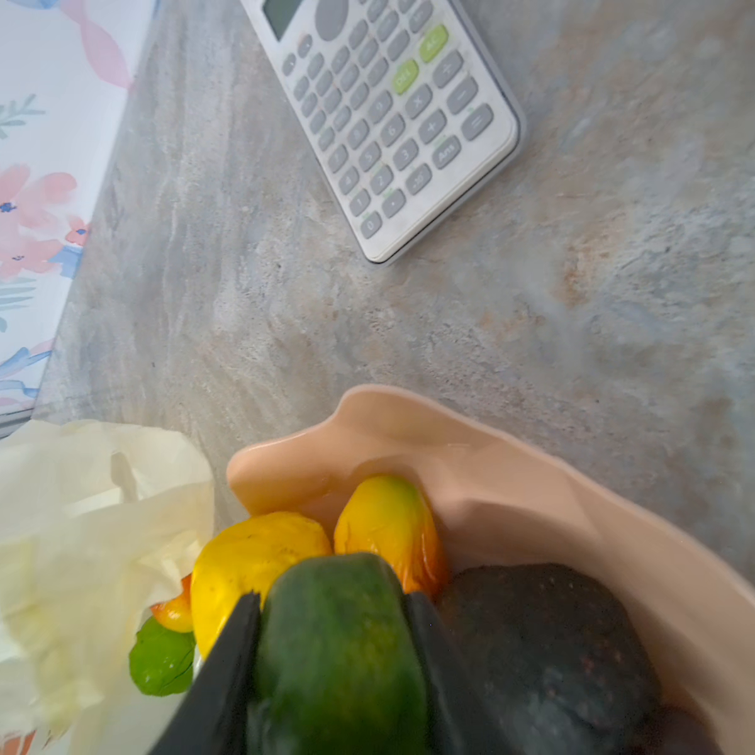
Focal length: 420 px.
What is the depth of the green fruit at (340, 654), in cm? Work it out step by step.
True span ~ 2.7 cm
Edges: (256, 654), (416, 654)
Span in pixels = 416 - 256 = 160 px
Distance from the camera = focal length * true span / span in pixels = 420 * 2.7 / 160 = 7.1 cm
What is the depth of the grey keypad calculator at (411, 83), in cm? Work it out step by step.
True span ~ 8.4 cm
Edges: (306, 134), (484, 48)
Span in pixels = sqrt((484 - 306)**2 + (134 - 48)**2) = 198 px
Distance from the camera = focal length * true span / span in pixels = 420 * 8.4 / 198 = 17.8 cm
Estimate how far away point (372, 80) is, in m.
0.179
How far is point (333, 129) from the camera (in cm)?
19.7
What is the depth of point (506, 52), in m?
0.159
